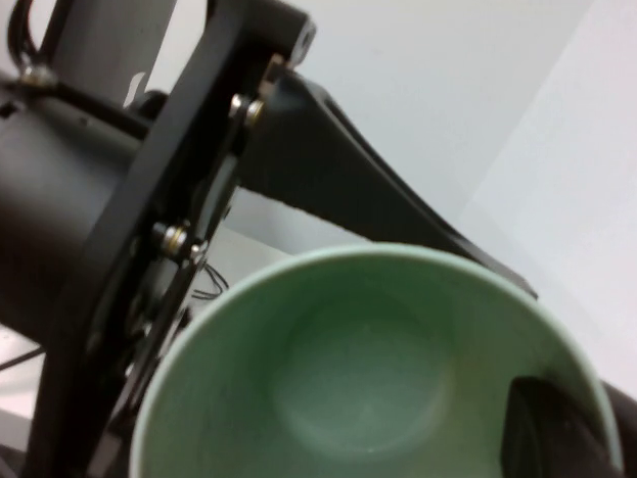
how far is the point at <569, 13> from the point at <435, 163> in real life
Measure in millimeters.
Straight line: 244 mm.
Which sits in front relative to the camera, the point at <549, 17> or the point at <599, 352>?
The nearer one is the point at <599, 352>.
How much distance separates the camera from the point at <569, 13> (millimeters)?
786 mm or so.
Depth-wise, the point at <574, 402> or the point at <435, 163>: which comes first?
The point at <574, 402>, I think.
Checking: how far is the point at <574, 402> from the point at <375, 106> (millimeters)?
About 757 mm apart.
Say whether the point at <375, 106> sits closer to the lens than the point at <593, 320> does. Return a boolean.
False
